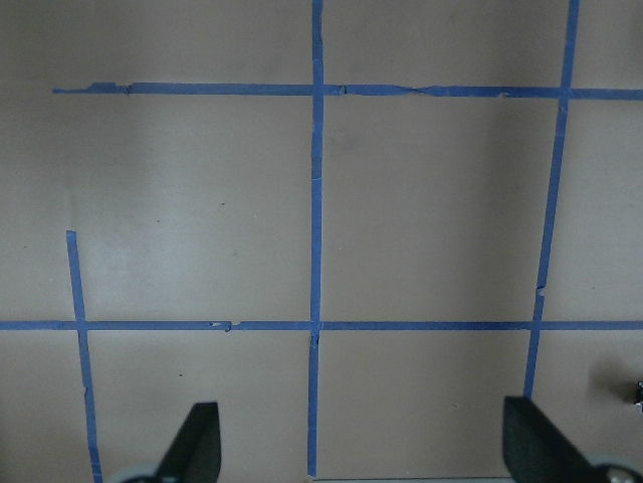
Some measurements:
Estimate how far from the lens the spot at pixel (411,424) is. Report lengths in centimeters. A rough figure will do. 53 cm
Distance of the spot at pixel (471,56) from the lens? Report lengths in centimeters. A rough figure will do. 44 cm
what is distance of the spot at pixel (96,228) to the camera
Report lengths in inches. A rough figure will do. 18 in
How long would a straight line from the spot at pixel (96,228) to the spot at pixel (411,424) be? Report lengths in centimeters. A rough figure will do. 40 cm
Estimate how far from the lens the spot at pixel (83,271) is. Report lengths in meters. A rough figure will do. 0.48 m
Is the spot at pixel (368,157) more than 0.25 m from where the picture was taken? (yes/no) yes
